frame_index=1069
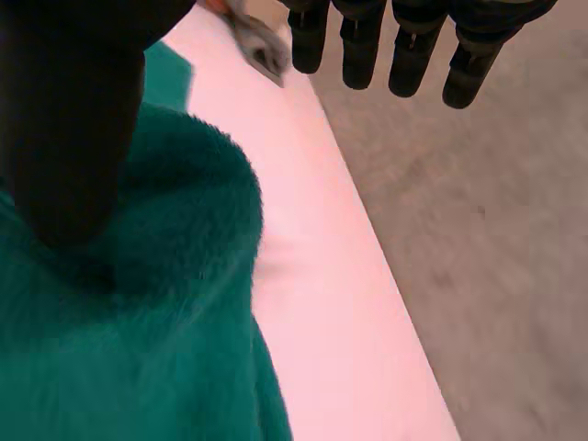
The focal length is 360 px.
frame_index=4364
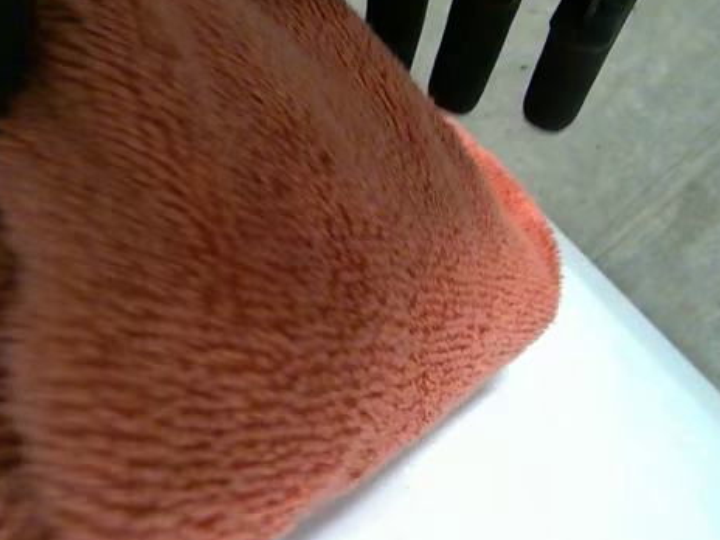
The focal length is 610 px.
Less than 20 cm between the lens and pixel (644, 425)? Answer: No
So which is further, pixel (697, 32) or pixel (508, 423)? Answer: Pixel (697, 32)
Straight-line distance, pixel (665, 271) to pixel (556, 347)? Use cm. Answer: 37.3 cm
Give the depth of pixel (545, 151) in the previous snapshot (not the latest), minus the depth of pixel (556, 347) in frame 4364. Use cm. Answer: 20.5 cm
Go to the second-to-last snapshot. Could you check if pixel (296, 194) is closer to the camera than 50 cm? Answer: Yes
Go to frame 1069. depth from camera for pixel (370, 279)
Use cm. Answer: 51.0 cm
